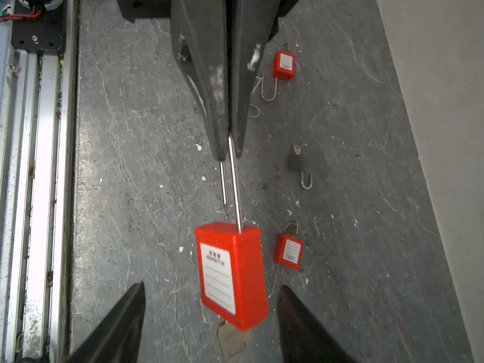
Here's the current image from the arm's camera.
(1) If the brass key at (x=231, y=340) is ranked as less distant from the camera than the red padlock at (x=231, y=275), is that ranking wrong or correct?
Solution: wrong
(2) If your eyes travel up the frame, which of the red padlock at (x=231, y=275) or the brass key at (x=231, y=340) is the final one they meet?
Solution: the red padlock
